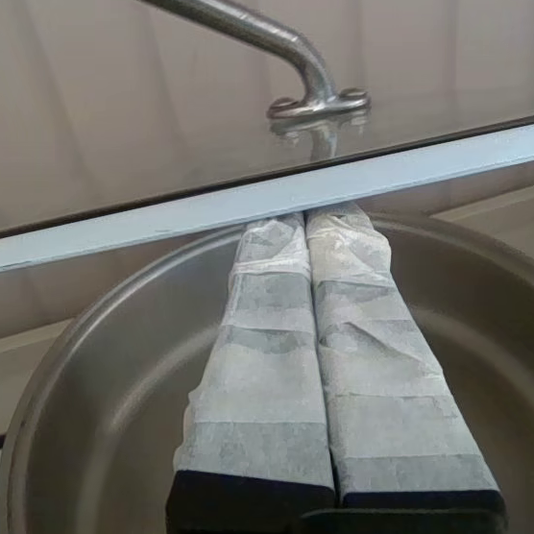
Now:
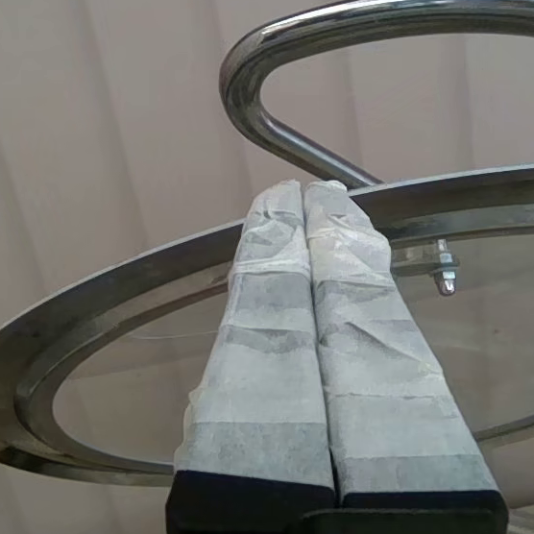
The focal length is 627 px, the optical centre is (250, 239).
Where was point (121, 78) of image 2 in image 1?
out of view
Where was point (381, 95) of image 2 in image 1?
out of view
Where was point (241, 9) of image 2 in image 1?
out of view
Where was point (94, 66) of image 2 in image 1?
out of view
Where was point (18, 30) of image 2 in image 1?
out of view
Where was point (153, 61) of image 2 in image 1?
out of view
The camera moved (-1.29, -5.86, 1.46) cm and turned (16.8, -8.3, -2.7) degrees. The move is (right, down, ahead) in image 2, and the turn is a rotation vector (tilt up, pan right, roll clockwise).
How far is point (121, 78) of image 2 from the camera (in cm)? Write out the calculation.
In image 1: out of view, so can't triangulate
Depth by eye ≈ 36.0 cm
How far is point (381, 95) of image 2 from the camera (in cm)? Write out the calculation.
In image 1: out of view, so can't triangulate
Depth by eye ≈ 37.3 cm
